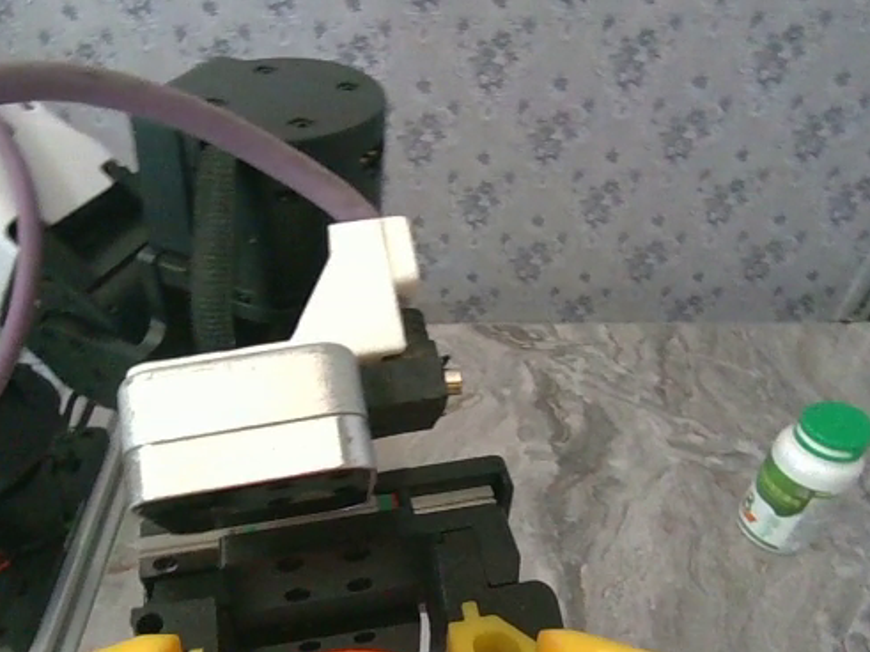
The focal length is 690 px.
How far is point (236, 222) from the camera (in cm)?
17.8
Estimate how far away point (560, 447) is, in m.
0.56
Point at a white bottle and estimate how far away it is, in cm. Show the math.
Location: (794, 473)
Endpoints: (743, 533), (862, 411)
Apparent size = √((862 − 743)² + (533 − 411)²) = 170 px
True size ≈ 11.3 cm
Depth = focal length × true size ÷ apparent size = 690 × 11.3 ÷ 170 = 45.9 cm
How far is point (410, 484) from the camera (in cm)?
18.1
